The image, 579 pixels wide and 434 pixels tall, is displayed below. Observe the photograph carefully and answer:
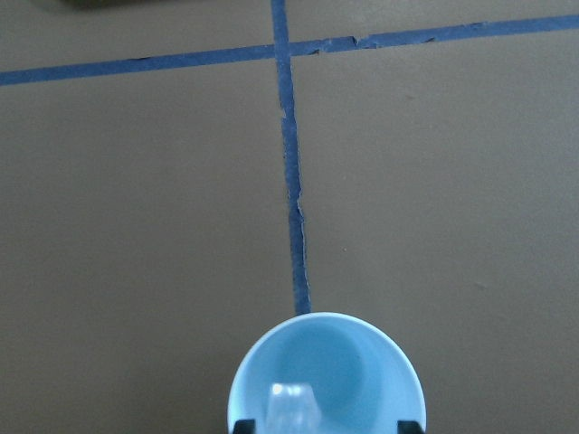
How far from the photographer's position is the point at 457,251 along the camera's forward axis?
25.3 cm

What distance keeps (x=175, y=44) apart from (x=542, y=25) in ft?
0.799

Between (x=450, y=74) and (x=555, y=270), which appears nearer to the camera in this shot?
(x=555, y=270)

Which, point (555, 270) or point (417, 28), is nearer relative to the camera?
point (555, 270)

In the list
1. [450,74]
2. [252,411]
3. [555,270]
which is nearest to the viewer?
[252,411]

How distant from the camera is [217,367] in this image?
0.814 ft

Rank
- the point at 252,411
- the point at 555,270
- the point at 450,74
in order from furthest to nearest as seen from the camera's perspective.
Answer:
the point at 450,74 > the point at 555,270 > the point at 252,411

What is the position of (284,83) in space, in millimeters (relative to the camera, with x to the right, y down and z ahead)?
(-4, -87, 274)

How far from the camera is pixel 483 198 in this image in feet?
0.845

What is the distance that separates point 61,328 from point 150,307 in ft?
0.185

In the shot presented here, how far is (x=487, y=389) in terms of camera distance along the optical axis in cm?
24.0

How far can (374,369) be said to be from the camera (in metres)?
0.225

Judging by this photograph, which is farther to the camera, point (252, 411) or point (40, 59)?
point (40, 59)

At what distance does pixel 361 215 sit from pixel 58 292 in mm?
193

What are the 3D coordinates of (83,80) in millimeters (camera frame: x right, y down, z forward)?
(-139, -90, 280)

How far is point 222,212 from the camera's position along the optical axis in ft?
0.861

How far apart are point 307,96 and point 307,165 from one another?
0.047m

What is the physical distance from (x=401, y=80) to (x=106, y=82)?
195mm

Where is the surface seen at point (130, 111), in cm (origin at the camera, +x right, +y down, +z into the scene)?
(-10.5, -6.8, 27.5)

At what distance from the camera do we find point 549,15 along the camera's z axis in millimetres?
275

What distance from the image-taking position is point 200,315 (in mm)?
253

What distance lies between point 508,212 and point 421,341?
95mm

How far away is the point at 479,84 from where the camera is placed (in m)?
0.269
